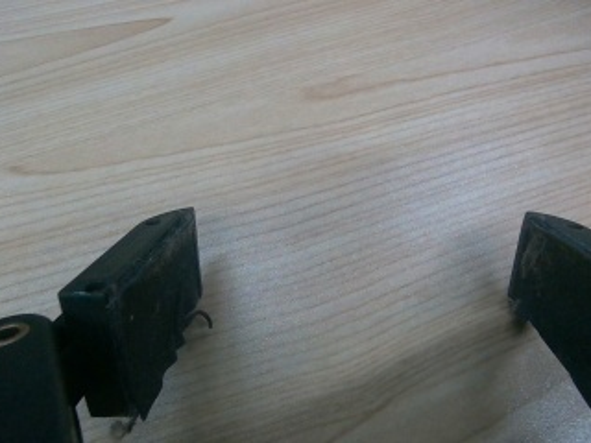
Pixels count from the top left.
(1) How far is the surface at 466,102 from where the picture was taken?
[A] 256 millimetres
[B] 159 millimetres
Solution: B
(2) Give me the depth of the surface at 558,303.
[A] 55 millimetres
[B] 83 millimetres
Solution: B
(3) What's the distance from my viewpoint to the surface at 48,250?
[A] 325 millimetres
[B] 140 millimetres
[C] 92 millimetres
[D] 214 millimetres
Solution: B
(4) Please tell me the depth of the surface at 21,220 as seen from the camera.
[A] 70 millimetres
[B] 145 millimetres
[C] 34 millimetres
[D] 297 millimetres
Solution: B
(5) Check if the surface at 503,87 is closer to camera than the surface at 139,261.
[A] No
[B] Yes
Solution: A
